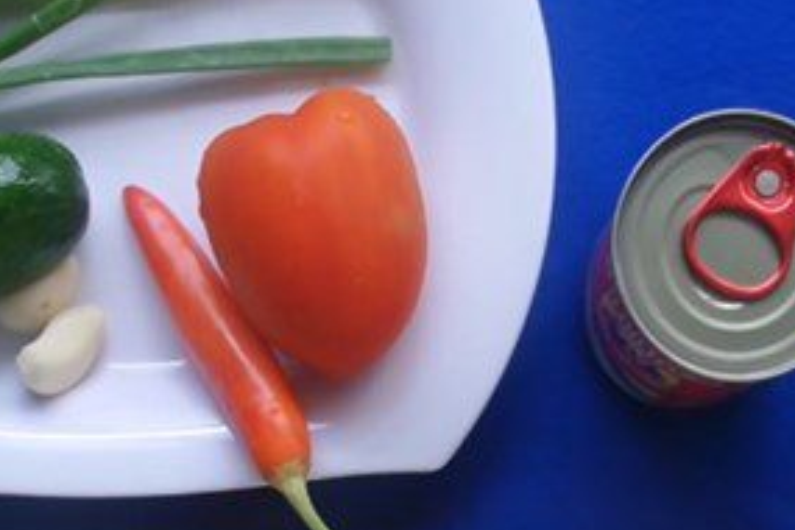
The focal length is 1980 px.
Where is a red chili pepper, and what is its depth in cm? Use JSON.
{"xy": [235, 364], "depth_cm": 50.4}
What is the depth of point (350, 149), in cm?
48.2
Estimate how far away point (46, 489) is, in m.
0.513
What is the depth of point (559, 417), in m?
0.538
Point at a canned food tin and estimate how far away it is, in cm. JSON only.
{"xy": [726, 260], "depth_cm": 46.8}
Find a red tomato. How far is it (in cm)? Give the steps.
Location: (319, 230)
Opposite edges: (297, 112), (350, 377)
Span in pixels = √((350 - 297)² + (377 - 112)²) = 270 px
Physical span ≈ 6.6 cm
Distance from the camera = focal length · physical span / span in pixels = 1980 · 6.6 / 270 = 48.4 cm
